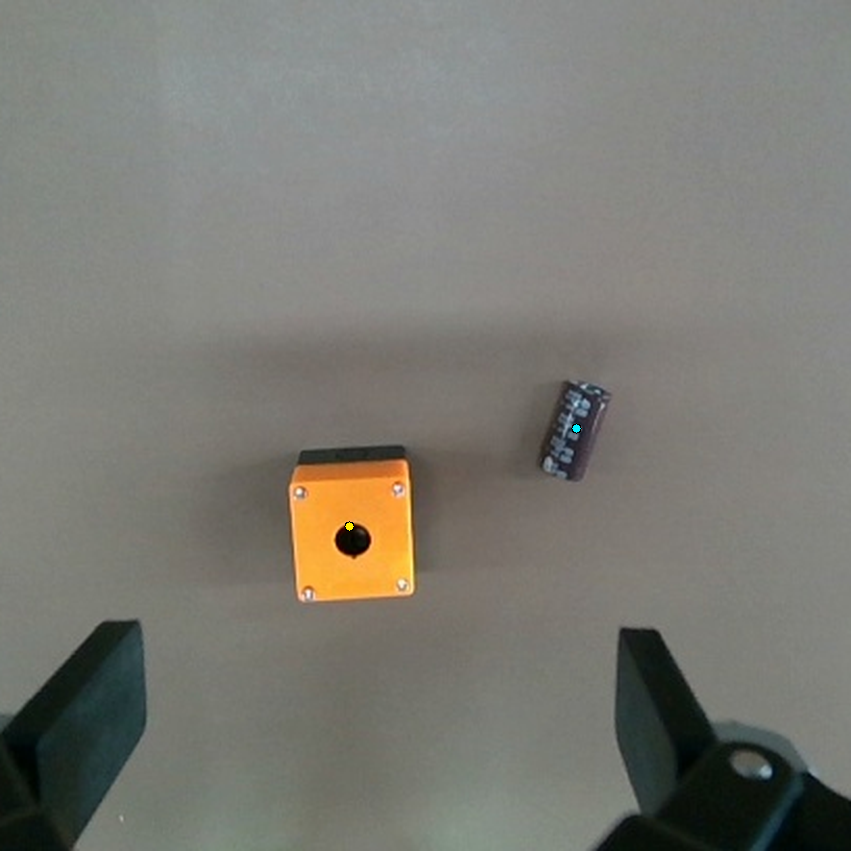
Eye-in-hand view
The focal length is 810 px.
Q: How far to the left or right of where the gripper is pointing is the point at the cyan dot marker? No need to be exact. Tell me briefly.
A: Approximately 4 inches right.
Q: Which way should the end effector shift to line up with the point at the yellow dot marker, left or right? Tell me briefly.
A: My answer: left.
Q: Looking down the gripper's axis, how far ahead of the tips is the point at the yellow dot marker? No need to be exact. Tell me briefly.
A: 13 inches more.
